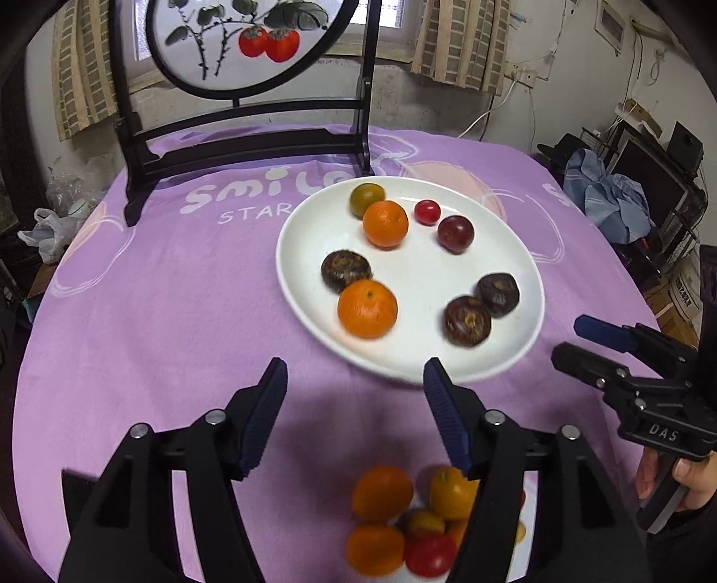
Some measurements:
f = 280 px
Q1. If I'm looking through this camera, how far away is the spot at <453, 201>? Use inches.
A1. 12.1 in

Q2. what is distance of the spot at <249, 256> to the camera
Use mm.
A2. 253 mm

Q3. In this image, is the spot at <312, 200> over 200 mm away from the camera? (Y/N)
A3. Y

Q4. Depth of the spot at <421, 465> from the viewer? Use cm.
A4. 15.9 cm

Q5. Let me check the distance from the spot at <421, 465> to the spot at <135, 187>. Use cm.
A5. 46.9 cm

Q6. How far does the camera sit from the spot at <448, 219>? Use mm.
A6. 263 mm

